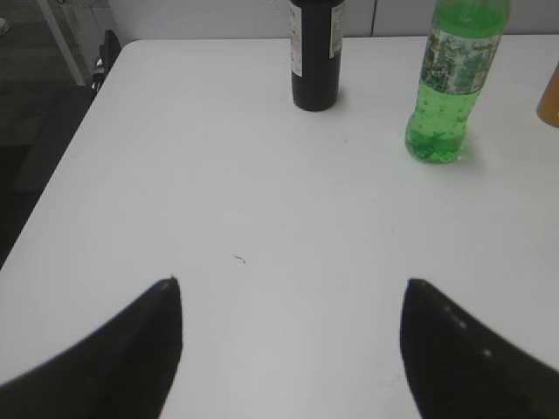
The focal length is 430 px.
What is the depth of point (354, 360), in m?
0.316
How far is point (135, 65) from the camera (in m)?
0.576
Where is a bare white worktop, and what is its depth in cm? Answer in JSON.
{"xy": [263, 219], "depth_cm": 40.3}
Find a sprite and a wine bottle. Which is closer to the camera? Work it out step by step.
Sprite: pixel (450, 83), depth ~ 38.4 cm
Wine bottle: pixel (316, 52), depth ~ 46.1 cm
Depths: 38.4 < 46.1
Closer to the camera: sprite
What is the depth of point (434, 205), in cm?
41.4
